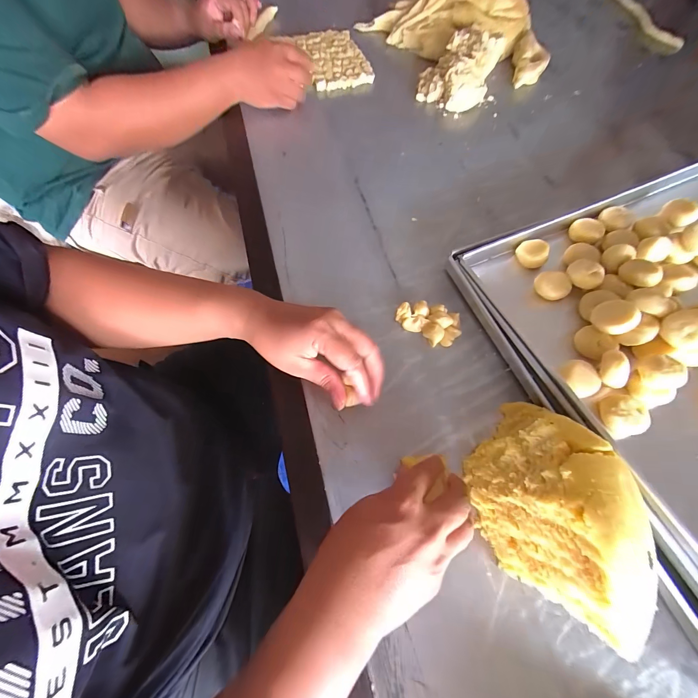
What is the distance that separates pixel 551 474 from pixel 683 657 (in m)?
0.22

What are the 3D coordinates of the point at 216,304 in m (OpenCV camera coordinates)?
(-0.132, -0.044, 0.304)

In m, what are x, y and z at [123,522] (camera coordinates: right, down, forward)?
(-0.173, 0.134, 0.235)

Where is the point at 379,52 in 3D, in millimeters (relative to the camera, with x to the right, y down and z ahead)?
(67, -658, 678)

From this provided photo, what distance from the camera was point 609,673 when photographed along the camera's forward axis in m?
0.26

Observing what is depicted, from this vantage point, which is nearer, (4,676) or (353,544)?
(4,676)

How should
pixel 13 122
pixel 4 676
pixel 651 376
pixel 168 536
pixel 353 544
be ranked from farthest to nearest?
pixel 13 122
pixel 651 376
pixel 168 536
pixel 353 544
pixel 4 676

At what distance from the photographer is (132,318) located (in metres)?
0.31

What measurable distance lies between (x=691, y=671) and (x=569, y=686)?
0.368 ft

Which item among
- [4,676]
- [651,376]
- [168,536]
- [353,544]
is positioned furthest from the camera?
[651,376]

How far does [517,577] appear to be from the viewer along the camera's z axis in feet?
0.94

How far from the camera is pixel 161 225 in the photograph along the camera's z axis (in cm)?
58.5

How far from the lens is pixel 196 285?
32.0 centimetres

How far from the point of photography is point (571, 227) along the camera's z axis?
421 mm

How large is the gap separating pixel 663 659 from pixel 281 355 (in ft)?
1.42

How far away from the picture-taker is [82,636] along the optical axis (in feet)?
0.59

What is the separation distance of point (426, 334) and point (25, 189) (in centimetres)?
73.1

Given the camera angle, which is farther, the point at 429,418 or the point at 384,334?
the point at 384,334

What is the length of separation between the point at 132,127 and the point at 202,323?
0.37m

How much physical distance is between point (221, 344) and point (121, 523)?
0.858ft

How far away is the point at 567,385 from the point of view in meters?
0.31

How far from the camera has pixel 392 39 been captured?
2.137ft

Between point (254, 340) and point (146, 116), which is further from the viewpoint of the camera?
point (146, 116)
